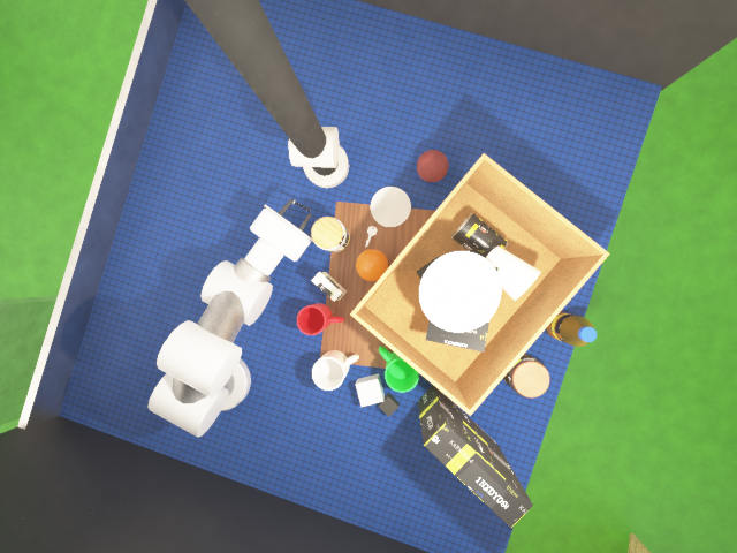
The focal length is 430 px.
Can you see whether the jar seen at (x=527, y=377) or the box seen at (x=471, y=456) is farther from the camera? Answer: the jar
Give me the range from the camera to the coaster seen at (x=390, y=206). Answer: 41.2 inches
The jar seen at (x=527, y=377) from the coaster seen at (x=390, y=206), distance? Answer: 19.6 inches
For this image, determine the depth of the ball seen at (x=432, y=166). Answer: 38.3 inches
What depth would a depth sensor at the camera report for pixel (x=422, y=255)? Answer: 41.0 inches
Is the camera more than 70 inches away from pixel (x=355, y=283)? Return a boolean. Answer: false
What is the depth value of pixel (x=404, y=283)? Answer: 41.2 inches
What's the range from the camera to pixel (x=499, y=326)? Answer: 40.5 inches
